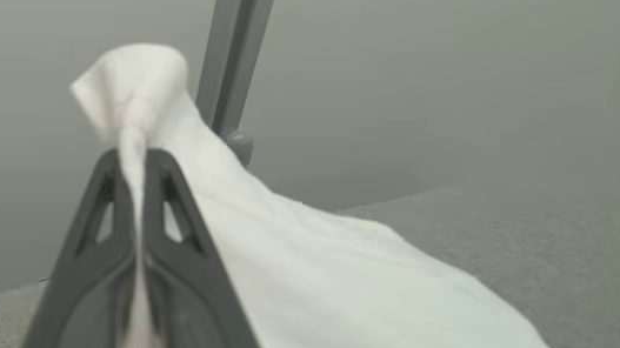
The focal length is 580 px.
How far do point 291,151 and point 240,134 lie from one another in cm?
9.0

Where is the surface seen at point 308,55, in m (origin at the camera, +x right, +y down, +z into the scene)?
(-0.001, -0.127, 0.626)

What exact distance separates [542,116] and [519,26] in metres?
0.217

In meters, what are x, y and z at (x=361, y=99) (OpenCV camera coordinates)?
(0.059, -0.091, 0.717)

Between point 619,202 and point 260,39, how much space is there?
318 millimetres

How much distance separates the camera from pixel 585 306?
347 mm

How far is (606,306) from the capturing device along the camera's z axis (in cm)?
35.3

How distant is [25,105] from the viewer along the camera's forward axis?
0.450 m

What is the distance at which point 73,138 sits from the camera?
501mm

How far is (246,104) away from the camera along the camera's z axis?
0.618 m

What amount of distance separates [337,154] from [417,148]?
0.140 m

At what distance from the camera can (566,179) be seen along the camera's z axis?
0.490 meters

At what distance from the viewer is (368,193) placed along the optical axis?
841mm

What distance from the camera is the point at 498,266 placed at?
1.178 ft

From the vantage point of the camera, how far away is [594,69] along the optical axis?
0.978m

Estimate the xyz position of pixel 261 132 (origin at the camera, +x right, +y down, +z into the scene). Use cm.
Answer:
(-5.3, -4.8, 65.7)

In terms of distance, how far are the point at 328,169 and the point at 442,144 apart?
0.191 m
